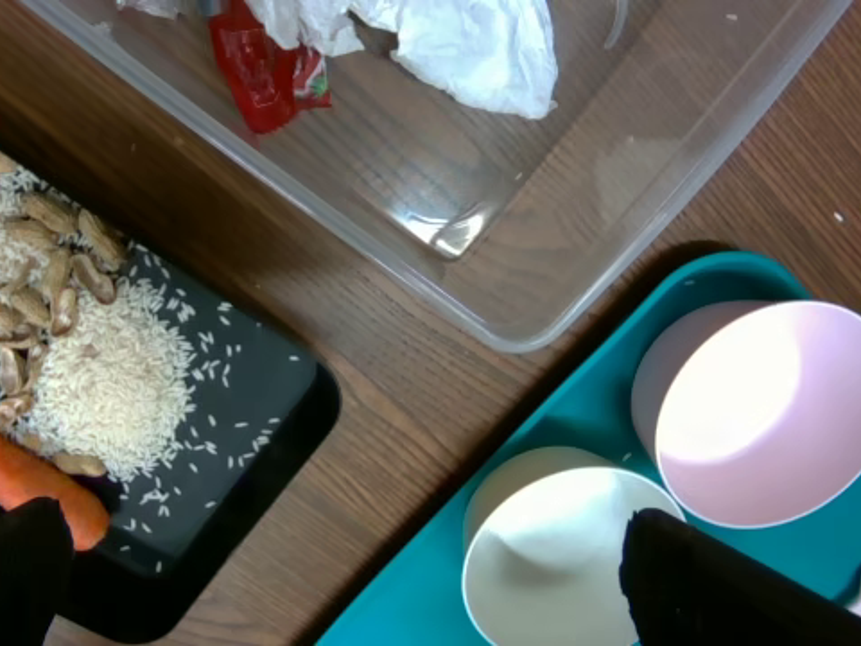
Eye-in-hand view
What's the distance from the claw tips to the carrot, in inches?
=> about 10.1 in
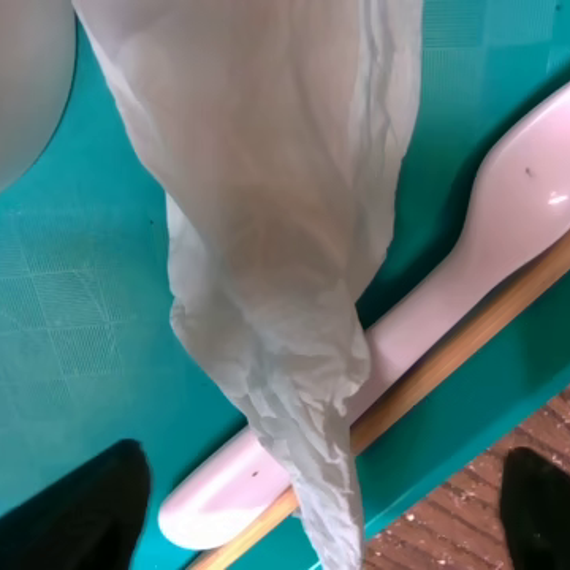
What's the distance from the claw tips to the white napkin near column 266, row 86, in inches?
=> about 2.6 in
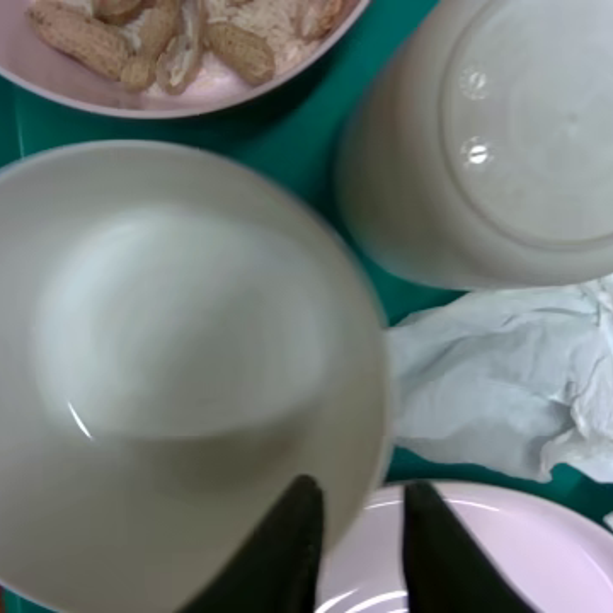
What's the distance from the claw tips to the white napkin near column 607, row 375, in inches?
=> about 4.1 in
